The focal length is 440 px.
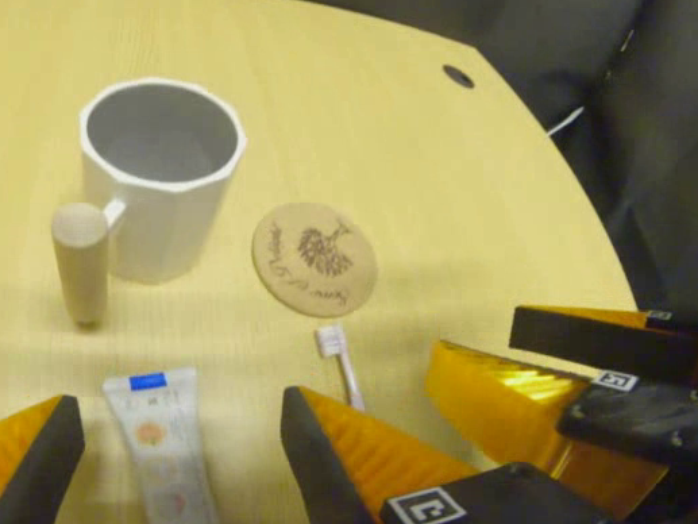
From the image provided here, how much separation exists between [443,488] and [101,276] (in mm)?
175

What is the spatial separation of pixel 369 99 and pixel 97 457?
1.661ft

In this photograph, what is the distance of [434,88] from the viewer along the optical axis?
2.020ft

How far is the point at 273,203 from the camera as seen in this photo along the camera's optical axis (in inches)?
13.80

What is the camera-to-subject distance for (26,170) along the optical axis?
259 millimetres

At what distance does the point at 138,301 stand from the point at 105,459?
0.393 ft

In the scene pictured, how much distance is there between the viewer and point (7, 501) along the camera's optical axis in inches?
2.49

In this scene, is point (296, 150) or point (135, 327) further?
point (296, 150)

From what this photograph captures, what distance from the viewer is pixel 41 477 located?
84 mm

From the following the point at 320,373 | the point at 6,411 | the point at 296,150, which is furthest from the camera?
the point at 296,150

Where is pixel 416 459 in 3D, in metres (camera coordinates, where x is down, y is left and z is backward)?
(0.064, -0.025, -0.115)

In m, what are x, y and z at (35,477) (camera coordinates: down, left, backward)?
(0.070, 0.074, -0.080)

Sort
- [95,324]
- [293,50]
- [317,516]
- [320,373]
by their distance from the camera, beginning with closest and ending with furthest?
1. [317,516]
2. [95,324]
3. [320,373]
4. [293,50]

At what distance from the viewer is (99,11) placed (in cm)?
41.3

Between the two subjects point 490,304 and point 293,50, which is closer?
point 490,304

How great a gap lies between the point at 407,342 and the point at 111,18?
0.55 meters

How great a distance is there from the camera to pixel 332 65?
0.53 metres

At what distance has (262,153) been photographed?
37.7cm

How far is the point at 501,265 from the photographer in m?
0.45

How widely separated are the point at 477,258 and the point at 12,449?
0.42 m

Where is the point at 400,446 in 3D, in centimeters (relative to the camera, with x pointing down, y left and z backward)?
(6.3, -2.1, -12.3)

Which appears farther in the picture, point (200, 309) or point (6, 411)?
point (200, 309)

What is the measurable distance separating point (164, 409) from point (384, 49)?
0.66m
